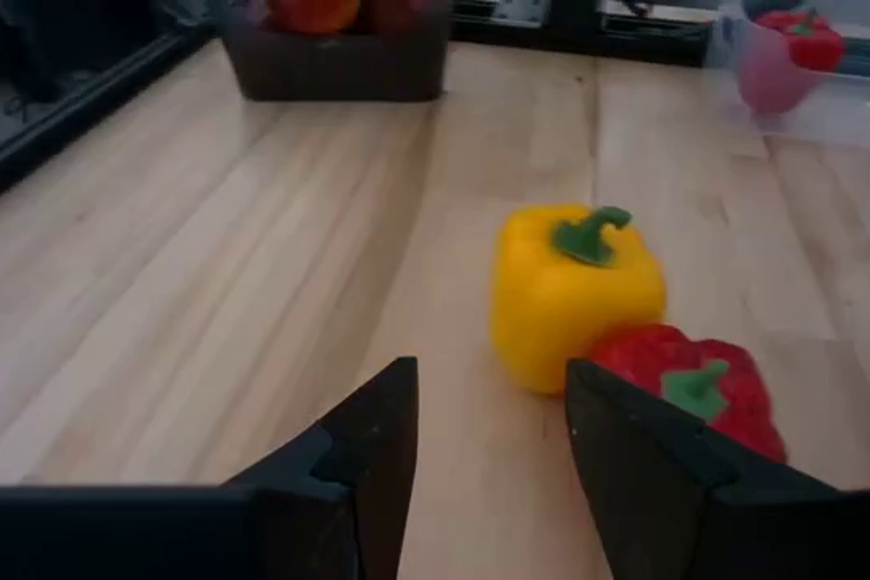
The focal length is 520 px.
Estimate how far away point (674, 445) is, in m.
0.07
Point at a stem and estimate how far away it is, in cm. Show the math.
Location: (579, 240)
Edges: (576, 257), (601, 208)
Size in pixels = √((601 - 576)² + (257 - 208)²) = 55 px
True size ≈ 2.2 cm
Distance from the camera = focal length × true size / size in pixels = 520 × 2.2 / 55 = 20.8 cm
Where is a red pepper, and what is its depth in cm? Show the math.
Location: (778, 70)
Edges: (755, 29), (813, 90)
Size in pixels = √((813 - 755)² + (90 - 29)²) = 84 px
True size ≈ 6.3 cm
Distance from the camera = focal length × true size / size in pixels = 520 × 6.3 / 84 = 39.0 cm
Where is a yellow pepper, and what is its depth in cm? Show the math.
Location: (579, 274)
Edges: (493, 299), (664, 299)
Size in pixels = 664 - 493 = 171 px
True size ≈ 6.8 cm
Distance from the camera = focal length × true size / size in pixels = 520 × 6.8 / 171 = 20.7 cm
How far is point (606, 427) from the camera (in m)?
0.08
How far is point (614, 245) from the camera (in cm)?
21.7
